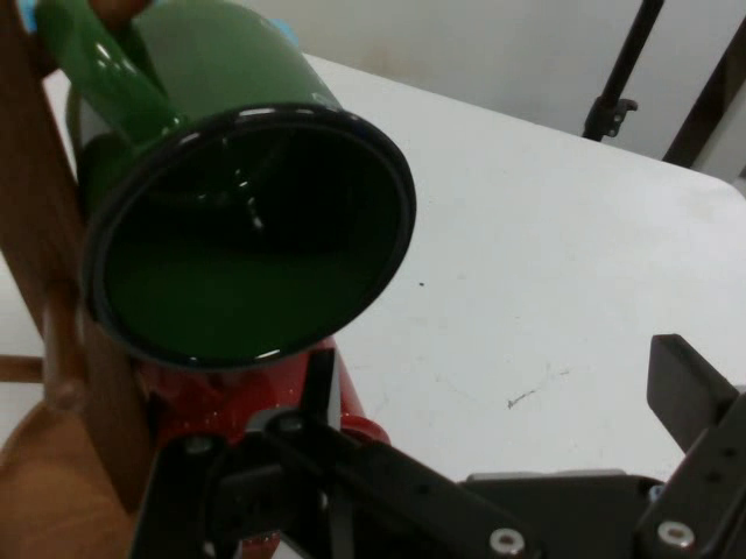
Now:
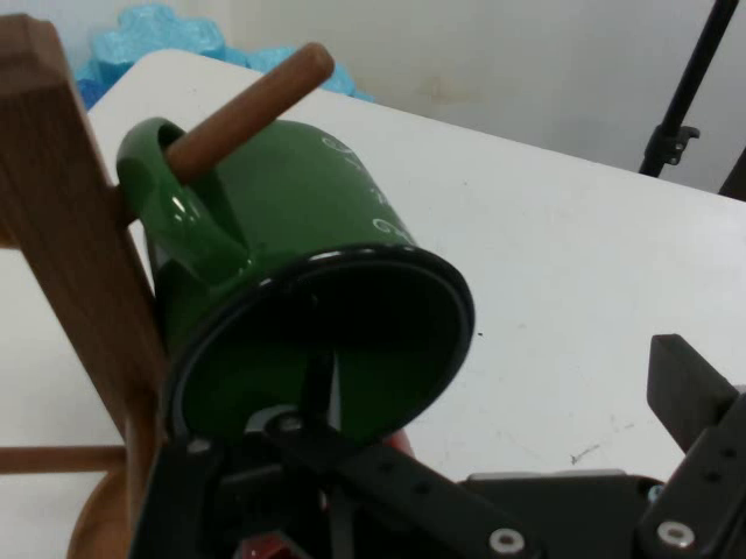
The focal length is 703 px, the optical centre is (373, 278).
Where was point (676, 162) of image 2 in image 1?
[614, 134]
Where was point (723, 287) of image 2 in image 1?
[656, 244]
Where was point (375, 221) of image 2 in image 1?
[314, 95]
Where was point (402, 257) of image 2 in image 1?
[345, 126]
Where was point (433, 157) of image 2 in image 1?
[378, 112]
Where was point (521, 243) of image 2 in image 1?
[464, 198]
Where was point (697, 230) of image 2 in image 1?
[633, 190]
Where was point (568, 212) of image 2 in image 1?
[510, 170]
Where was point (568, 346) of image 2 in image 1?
[507, 296]
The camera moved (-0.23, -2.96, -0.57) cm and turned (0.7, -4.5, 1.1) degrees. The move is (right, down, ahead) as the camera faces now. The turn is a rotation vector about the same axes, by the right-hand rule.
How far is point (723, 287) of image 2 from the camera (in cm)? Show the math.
Match in image 1: (656, 244)
Lens distortion: small
Corrected for the turn = (656, 244) rotated by (-0.7, 4.5, -1.1) degrees = (722, 245)
Parallax in y = 245 - 287 = -42 px
Pixels from centre = 245 - 278 = -33 px
Depth = (focal length * move down - pixels from centre * move ahead) / parallax = (703 * (-2.96) - (-33) * (-0.57)) / (-42) = (-2080.88 - 18.81) / (-42) = -2099.69 / (-42) = 50.0 cm
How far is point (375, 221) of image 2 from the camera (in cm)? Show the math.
Match in image 1: (314, 95)
Lens distortion: small
Corrected for the turn = (314, 95) rotated by (-0.7, 4.5, -1.1) degrees = (366, 105)
Parallax in y = 105 - 221 = -116 px
Pixels from centre = 105 - 278 = -173 px
Depth = (focal length * move down - pixels from centre * move ahead) / parallax = (703 * (-2.96) - (-173) * (-0.57)) / (-116) = (-2080.88 - 98.61) / (-116) = -2179.49 / (-116) = 18.8 cm
